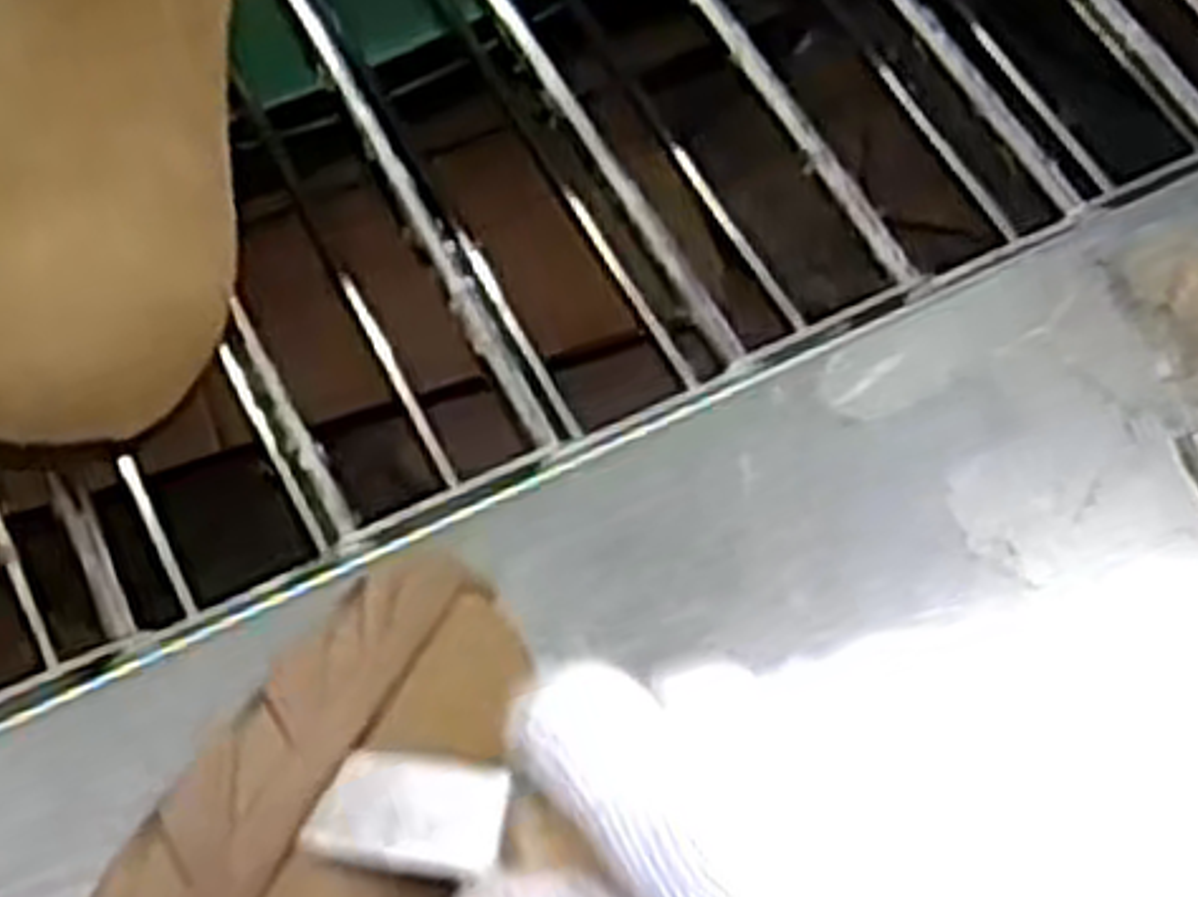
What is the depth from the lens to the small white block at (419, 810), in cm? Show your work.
Edge pixels: (316, 802), (507, 831)
True size across the line of sight: about 3.9 cm
Size in the image = sqrt((507 - 316)^2 + (831 - 802)^2) = 193 px
Focal length: about 1790 px
Distance = focal length * true size / size in the image = 1790 * 3.9 / 193 = 36.2 cm
